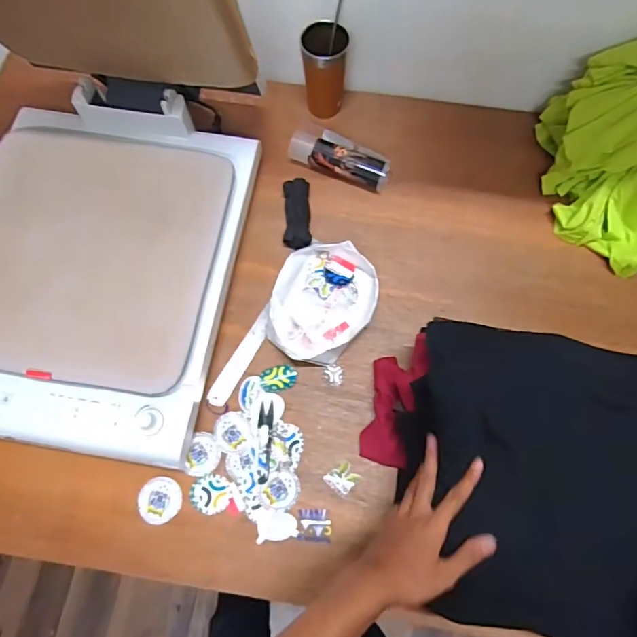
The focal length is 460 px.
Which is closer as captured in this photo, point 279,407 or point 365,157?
point 279,407

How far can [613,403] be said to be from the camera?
1.961ft

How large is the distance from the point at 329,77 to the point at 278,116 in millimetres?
134

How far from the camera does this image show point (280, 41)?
87.3 centimetres

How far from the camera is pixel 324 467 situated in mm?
688

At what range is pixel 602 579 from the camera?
54.3 centimetres

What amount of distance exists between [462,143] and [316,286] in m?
0.43

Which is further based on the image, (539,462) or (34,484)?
(34,484)

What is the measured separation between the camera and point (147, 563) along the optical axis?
65.0cm

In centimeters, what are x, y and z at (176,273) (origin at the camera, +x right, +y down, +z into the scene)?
(-21.7, -6.9, 70.0)

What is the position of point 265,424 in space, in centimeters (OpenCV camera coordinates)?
(-8.2, 16.3, 70.8)

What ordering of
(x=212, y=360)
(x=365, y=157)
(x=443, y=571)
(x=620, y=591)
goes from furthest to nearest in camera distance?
(x=365, y=157), (x=212, y=360), (x=620, y=591), (x=443, y=571)

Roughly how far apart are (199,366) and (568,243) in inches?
25.60

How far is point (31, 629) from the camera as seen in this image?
4.276 ft

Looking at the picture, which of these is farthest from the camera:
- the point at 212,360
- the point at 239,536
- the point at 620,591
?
the point at 212,360

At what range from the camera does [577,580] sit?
0.56 metres

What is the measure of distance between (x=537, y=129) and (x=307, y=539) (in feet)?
2.72

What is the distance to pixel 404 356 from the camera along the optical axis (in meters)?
0.74

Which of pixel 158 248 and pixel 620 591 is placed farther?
pixel 158 248

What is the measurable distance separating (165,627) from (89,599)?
23.4 centimetres

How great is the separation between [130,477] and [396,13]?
92.9 cm

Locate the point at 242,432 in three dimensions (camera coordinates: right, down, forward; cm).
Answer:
(-11.6, 17.5, 70.4)

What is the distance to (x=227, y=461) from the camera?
0.69 m
